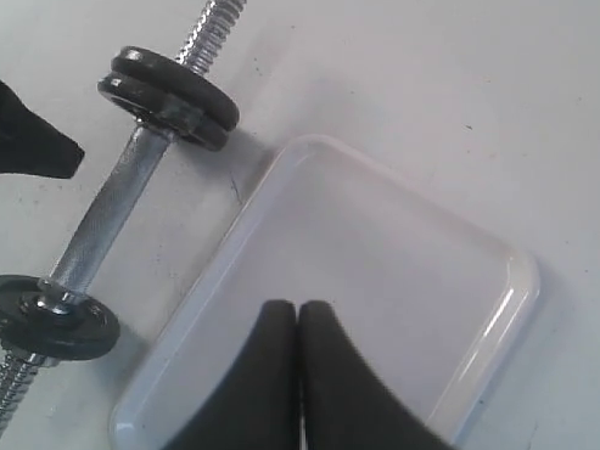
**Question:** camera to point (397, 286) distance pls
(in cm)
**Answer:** The depth is 42.1 cm.

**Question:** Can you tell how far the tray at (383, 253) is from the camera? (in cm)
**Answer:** The tray at (383, 253) sits about 42.8 cm away.

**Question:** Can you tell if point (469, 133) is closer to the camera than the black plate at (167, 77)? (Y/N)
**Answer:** N

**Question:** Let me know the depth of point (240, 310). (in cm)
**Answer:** I'd estimate 43.0 cm.

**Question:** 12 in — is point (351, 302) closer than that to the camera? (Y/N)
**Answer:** N

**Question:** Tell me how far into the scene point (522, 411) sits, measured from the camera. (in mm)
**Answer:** Roughly 391 mm.

